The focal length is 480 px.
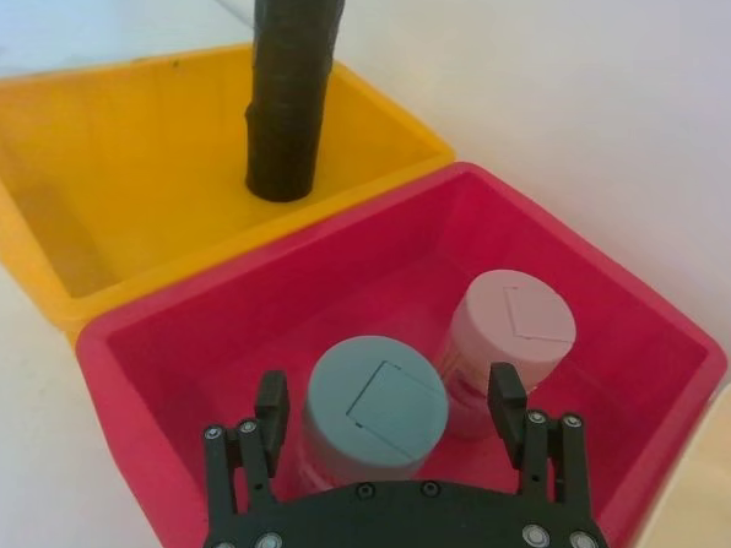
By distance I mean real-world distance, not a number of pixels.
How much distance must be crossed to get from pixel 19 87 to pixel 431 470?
0.299 m

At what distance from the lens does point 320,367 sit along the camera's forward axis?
0.163 metres

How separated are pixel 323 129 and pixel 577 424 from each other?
28.9 cm

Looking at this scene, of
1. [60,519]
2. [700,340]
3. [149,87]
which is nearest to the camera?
[60,519]

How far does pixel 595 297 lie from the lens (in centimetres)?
26.0

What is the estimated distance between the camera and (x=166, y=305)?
186mm

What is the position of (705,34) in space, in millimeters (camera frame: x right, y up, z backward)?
(175, 123, -244)

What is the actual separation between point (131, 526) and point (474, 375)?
0.154 metres

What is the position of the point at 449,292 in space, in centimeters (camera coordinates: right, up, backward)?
(5.4, -1.2, -30.8)

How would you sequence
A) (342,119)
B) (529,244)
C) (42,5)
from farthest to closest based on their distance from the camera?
(42,5), (342,119), (529,244)

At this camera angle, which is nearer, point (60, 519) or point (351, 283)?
point (60, 519)

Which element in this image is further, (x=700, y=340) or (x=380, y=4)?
(x=380, y=4)

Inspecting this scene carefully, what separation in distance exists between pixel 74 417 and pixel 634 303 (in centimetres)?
27.7

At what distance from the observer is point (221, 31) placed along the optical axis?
1.643ft

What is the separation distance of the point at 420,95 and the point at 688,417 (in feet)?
0.969

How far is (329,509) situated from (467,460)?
0.482 ft

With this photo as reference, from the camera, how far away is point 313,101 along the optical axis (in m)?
0.287

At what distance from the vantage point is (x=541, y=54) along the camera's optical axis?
0.307 meters

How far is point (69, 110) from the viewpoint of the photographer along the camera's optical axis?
0.287 metres

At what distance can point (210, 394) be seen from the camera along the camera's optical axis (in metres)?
0.235

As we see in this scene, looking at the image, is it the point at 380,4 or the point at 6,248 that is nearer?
the point at 6,248

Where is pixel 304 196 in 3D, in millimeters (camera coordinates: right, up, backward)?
(-43, 55, -344)

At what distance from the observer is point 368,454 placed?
5.84 inches
